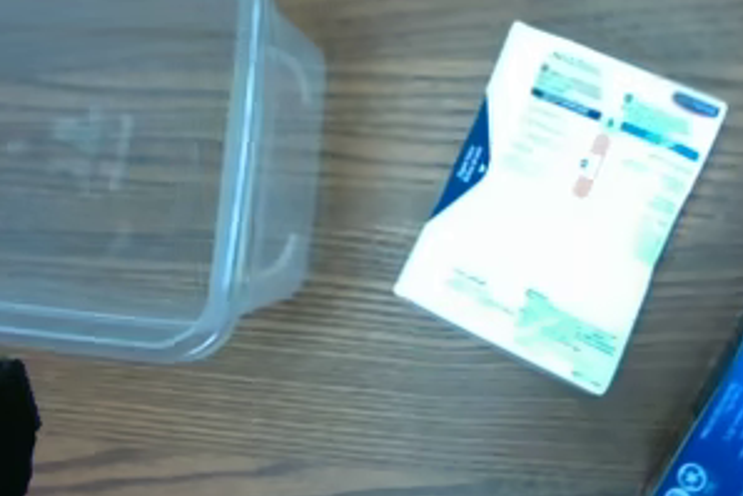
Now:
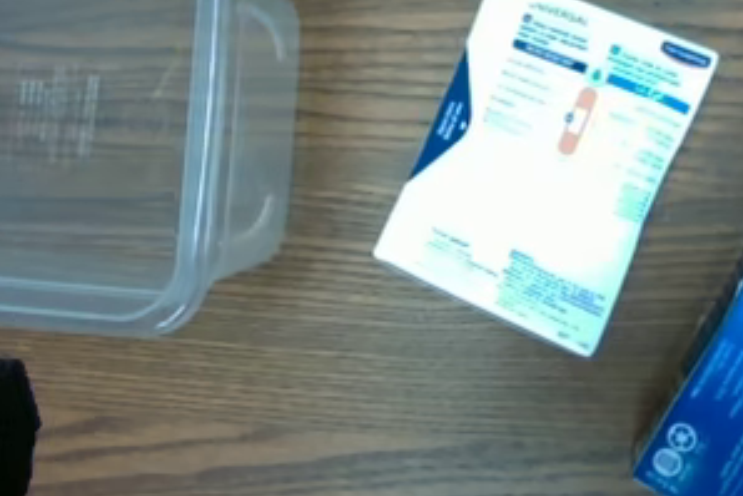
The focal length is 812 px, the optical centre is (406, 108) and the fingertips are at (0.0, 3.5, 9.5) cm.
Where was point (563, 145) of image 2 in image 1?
[578, 189]
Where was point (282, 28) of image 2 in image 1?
[309, 73]
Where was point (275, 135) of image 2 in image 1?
[300, 175]
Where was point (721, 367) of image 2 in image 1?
[731, 409]
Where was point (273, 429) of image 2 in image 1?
[290, 464]
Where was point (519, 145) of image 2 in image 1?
[536, 188]
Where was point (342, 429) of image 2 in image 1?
[359, 465]
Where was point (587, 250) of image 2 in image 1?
[600, 290]
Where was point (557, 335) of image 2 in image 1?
[570, 374]
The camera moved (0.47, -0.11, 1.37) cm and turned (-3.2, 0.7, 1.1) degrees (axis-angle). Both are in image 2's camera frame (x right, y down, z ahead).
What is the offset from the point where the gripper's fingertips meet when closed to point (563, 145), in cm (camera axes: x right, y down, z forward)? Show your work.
Match in image 1: (578, 189)
Lens distortion: small
With the camera's turn undone = (578, 189) rotated by (3.2, -0.7, -1.1) degrees = (568, 140)
Parallax in x = 568 - 563 = 5 px, too small to triangulate
Estimated depth ≈ 26.7 cm
Right of the camera = (x - centre x) * depth / focal length = (563 - 406) * 26.7 / 812 = 5.2 cm
Down from the camera = (y - centre y) * depth / focal length = (145 - 108) * 26.7 / 812 = 1.2 cm
From the fingertips = (right, down, depth) - fingertips = (5.2, 1.2, 26.7) - (0.0, 3.5, 9.5) = (5.2, -2.3, 17.2) cm
Between the fingers? no
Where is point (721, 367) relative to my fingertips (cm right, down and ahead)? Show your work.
Match in image 1: (731, 409)
Lens distortion: small
With the camera's turn undone = (731, 409) rotated by (3.2, -0.7, -1.1) degrees = (719, 351)
Parallax in y = 351 - 367 = -16 px
Pixels from centre = 351 - 108 = 243 px
Depth = (focal length * move down - pixels from centre * move ahead) / parallax = (812 * (-0.11) - 243 * 1.37) / (-16) = (-89.32 - 332.91) / (-16) = -422.23 / (-16) = 26.4 cm
Right of the camera = (x - centre x) * depth / focal length = (721 - 406) * 26.4 / 812 = 10.2 cm
Down from the camera = (y - centre y) * depth / focal length = (367 - 108) * 26.4 / 812 = 8.4 cm
From the fingertips = (right, down, depth) - fingertips = (10.2, 8.4, 26.4) - (0.0, 3.5, 9.5) = (10.2, 4.9, 16.9) cm
Between the fingers? no
